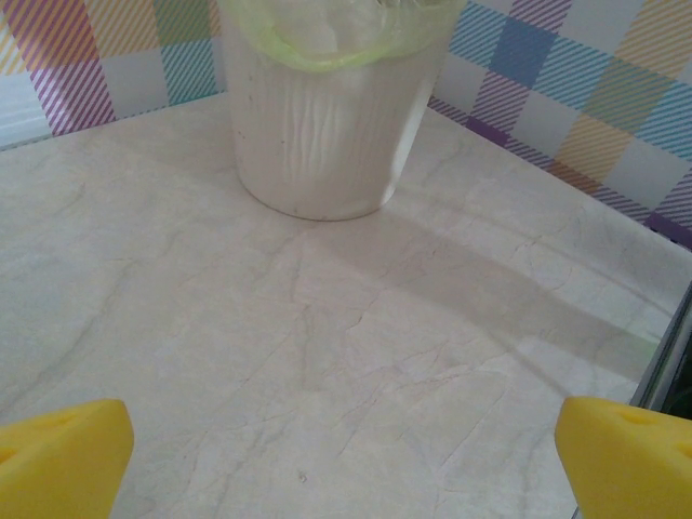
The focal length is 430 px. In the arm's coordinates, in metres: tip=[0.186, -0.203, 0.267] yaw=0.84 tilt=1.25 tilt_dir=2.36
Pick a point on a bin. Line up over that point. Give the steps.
Bin: pixel (325, 130)
Spot straight below the gripper: below the picture
Offset right in the picture ~ 0.002 m
Offset up in the picture ~ 0.344 m
Picture right, in the arm's axes = (cos(yaw), sin(yaw)) = (cos(0.84), sin(0.84)) = (0.667, 0.745)
Picture up, in the arm's axes = (-sin(yaw), cos(yaw)) = (-0.745, 0.667)
Move = offset right * picture right + offset up * picture up = 0.002 * (0.667, 0.745) + 0.344 * (-0.745, 0.667) = (-0.255, 0.231) m
Target = tip + move = (0.186, -0.203) + (-0.255, 0.231) = (-0.069, 0.028) m
Length of the move = sqrt((-0.255)**2 + 0.231**2) = 0.344 m
Lined up already (within 0.02 m)? 0.344 >= 0.02, so no
